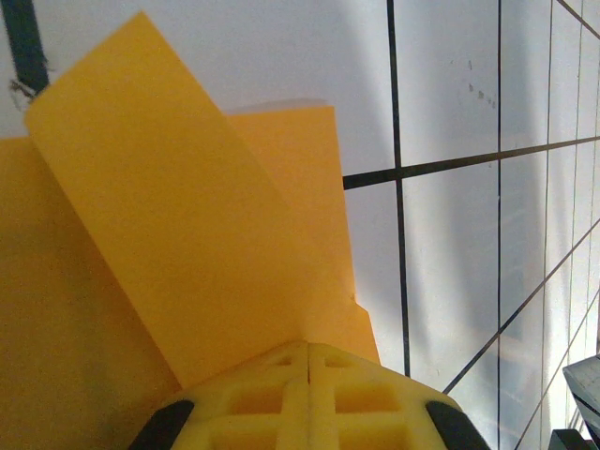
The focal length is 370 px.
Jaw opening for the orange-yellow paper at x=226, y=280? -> The orange-yellow paper at x=226, y=280: about 3.6 centimeters.
